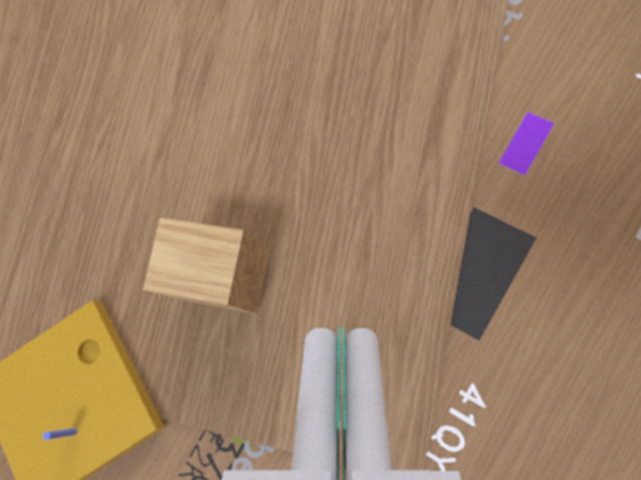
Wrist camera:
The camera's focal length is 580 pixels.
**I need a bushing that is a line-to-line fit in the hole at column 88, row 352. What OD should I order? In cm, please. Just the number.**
1.5

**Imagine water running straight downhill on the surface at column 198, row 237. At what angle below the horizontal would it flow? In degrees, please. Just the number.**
0

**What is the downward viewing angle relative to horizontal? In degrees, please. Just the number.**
72

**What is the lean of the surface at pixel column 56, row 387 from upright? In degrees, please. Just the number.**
90

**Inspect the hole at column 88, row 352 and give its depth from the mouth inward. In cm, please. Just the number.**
0.5

